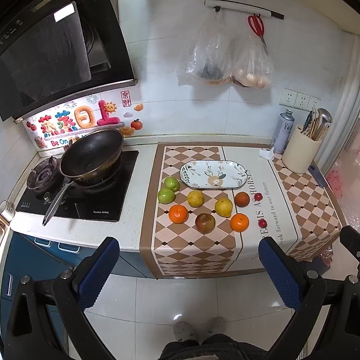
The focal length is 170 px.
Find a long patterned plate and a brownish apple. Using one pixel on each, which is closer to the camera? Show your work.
Long patterned plate: pixel (213, 174), depth: about 69.8 cm
Brownish apple: pixel (204, 223), depth: about 50.6 cm
Comparison: 50.6 < 69.8
Closer to the camera: brownish apple
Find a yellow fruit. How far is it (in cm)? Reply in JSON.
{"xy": [195, 198], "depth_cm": 57.5}
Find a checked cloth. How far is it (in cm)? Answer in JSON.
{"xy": [192, 252], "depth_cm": 51.1}
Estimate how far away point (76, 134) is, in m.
0.782
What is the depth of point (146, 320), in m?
0.900
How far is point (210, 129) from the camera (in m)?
0.817
